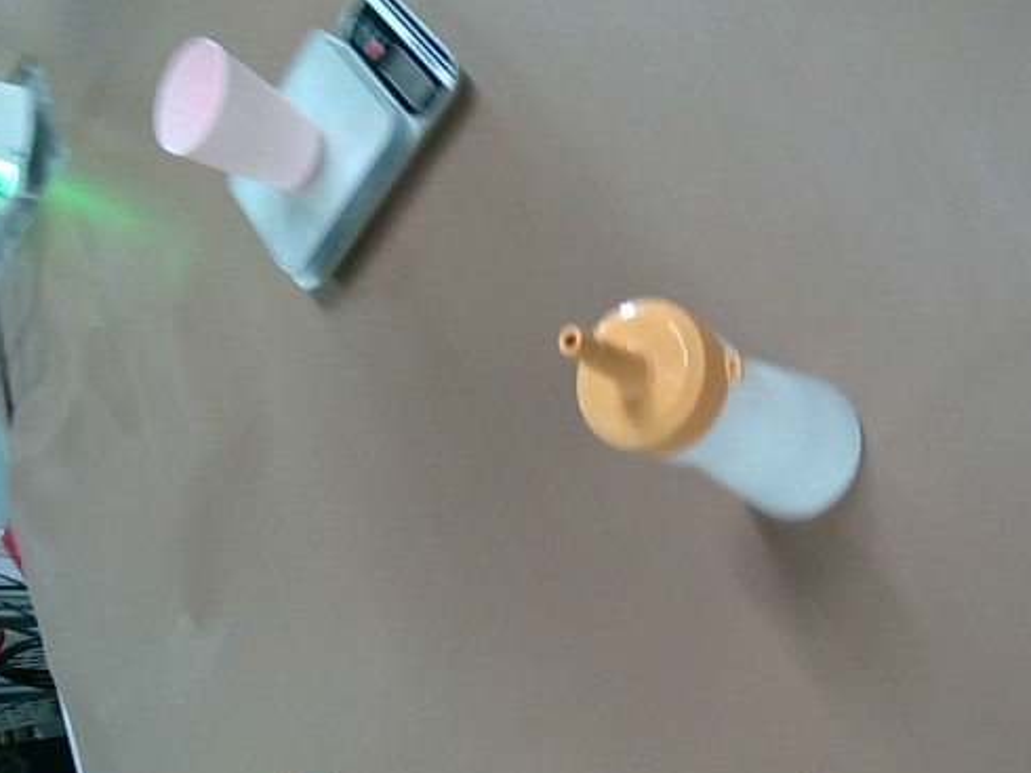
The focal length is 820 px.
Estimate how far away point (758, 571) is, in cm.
42.4
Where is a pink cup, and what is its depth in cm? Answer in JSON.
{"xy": [221, 116], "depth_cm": 52.1}
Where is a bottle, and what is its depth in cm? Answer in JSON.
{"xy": [665, 390], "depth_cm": 27.8}
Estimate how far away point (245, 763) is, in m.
0.628
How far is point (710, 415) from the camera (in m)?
0.285
